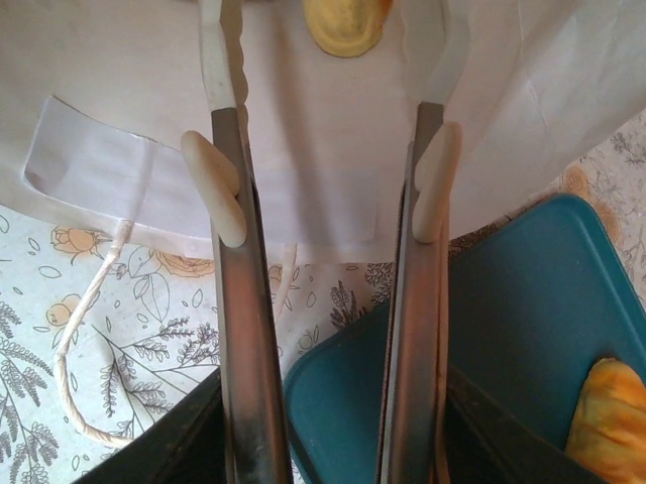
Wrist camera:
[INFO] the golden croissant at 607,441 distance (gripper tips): 9.7 inches
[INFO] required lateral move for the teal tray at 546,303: Right
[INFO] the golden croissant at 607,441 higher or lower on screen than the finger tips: Lower
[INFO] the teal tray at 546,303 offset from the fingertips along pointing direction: 6.2 inches
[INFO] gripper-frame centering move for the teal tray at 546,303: 6.1 inches right, 3.5 inches down
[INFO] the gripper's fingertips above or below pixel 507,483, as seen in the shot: Above
